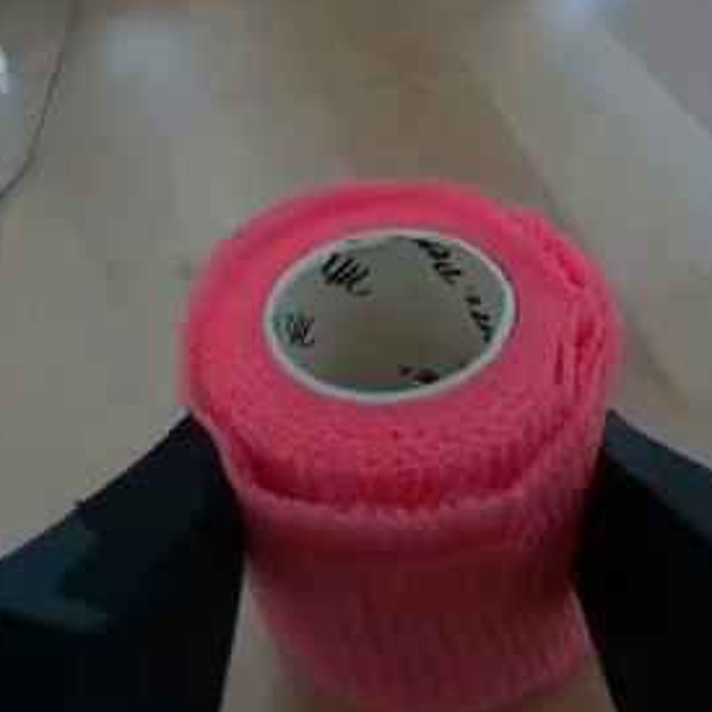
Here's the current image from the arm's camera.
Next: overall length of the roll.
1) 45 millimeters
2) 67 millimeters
2
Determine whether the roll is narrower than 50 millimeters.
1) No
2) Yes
2
